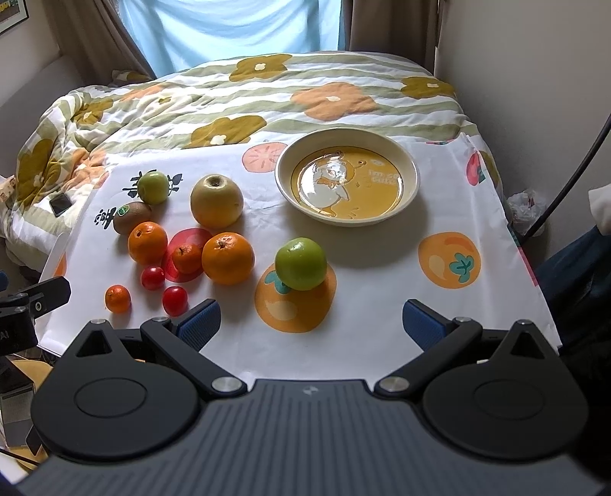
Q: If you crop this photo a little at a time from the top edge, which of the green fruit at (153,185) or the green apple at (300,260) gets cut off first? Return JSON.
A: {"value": "the green fruit"}
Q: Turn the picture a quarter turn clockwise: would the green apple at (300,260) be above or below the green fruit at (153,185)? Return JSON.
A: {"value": "below"}
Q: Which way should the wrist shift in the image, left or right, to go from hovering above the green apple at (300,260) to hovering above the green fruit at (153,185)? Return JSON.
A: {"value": "left"}
